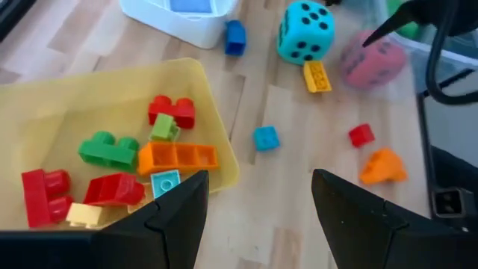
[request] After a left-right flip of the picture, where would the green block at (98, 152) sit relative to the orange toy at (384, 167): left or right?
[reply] Right
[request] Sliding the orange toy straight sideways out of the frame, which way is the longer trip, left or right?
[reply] Left
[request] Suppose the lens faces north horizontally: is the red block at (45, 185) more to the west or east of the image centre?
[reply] West
